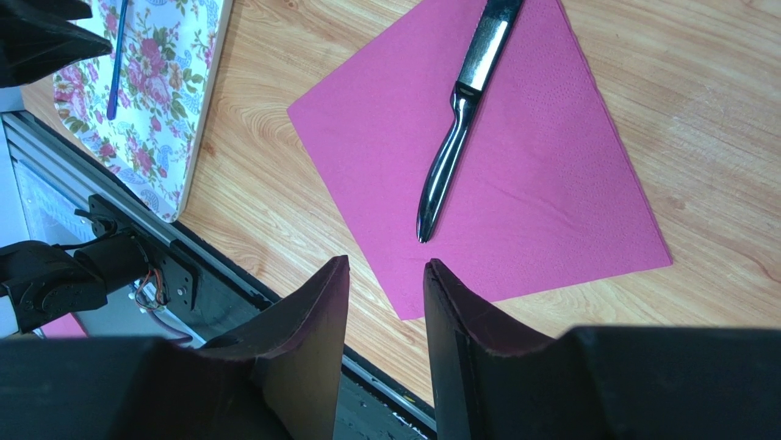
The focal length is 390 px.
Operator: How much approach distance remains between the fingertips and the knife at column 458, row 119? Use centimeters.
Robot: 12.3 cm.
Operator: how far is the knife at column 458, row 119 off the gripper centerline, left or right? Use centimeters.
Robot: 4.6 cm to the right.
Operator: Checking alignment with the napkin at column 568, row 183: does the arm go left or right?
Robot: Right.
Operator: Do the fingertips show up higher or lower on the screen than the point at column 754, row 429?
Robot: Higher.
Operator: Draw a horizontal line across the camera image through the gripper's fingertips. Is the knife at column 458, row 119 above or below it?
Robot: Above.
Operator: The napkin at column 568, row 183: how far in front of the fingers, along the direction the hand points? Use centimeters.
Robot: 8.3 cm.
